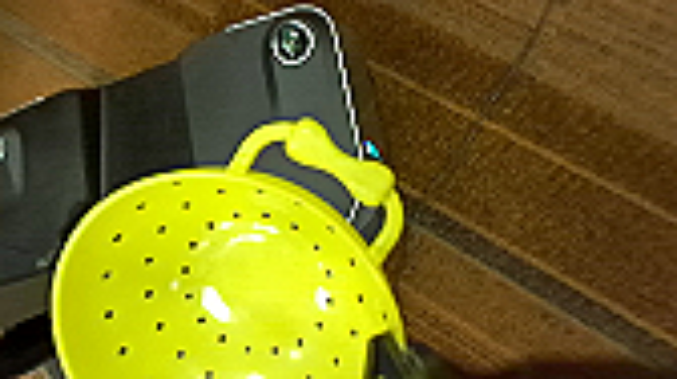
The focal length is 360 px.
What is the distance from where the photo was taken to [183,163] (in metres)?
0.538

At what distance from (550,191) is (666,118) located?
21.9cm

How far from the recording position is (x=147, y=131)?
22.22 inches

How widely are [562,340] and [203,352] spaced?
2.381 ft

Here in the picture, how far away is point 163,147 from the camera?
55.3cm

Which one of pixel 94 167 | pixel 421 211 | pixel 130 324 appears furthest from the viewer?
pixel 421 211

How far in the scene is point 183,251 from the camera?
15.5cm

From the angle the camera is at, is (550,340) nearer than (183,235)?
No

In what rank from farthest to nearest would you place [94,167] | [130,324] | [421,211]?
[421,211] > [94,167] > [130,324]

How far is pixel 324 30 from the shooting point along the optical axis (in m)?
0.436

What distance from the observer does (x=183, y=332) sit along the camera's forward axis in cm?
15.3

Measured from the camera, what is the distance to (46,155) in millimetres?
561

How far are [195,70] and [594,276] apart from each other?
0.758 metres

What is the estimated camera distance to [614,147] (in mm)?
638

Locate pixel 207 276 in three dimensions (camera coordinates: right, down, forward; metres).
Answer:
(-0.057, 0.038, 0.158)

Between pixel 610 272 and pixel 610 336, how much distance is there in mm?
117

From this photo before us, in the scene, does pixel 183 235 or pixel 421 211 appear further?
pixel 421 211

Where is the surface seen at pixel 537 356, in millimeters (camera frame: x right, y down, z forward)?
(372, 312, 676)

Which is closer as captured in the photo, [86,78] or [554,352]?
[554,352]

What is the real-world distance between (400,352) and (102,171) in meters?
0.601

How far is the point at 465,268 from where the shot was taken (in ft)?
2.273

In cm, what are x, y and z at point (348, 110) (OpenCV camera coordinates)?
(1.3, -9.5, 43.9)

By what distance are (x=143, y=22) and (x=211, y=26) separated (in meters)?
0.181
